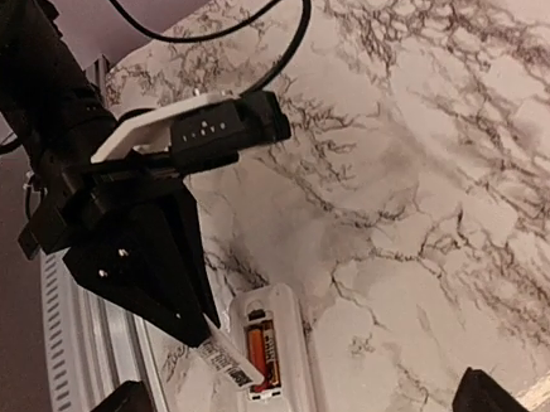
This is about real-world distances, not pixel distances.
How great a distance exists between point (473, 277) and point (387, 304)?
57mm

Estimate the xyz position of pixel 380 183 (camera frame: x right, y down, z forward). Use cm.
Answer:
(7.8, -1.7, 31.6)

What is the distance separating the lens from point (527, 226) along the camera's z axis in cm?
24.9

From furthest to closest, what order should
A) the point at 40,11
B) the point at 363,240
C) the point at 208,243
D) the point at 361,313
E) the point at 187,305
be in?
the point at 208,243 > the point at 363,240 > the point at 361,313 > the point at 187,305 > the point at 40,11

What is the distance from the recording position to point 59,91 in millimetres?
216

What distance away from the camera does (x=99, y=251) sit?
0.704 ft

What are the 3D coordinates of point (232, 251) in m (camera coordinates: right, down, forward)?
(-0.033, 0.036, 0.342)

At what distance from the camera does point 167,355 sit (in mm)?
316

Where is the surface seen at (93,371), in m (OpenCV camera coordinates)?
(-0.154, 0.141, 0.331)

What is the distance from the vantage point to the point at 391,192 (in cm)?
30.8

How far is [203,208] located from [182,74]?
22.6 cm

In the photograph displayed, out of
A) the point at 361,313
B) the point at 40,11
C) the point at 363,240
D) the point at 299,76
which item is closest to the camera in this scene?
the point at 40,11

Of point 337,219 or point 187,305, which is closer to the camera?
point 187,305

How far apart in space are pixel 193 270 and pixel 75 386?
211 mm

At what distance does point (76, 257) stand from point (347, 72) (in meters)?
0.295

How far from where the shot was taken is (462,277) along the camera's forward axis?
253mm

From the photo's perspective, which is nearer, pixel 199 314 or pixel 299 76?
pixel 199 314

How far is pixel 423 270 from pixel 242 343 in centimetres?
12.6

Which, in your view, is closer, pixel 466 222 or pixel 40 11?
pixel 40 11

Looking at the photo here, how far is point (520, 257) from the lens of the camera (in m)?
0.242

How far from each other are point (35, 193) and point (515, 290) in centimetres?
55.8

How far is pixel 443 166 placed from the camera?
300 mm

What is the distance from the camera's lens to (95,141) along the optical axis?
8.62 inches
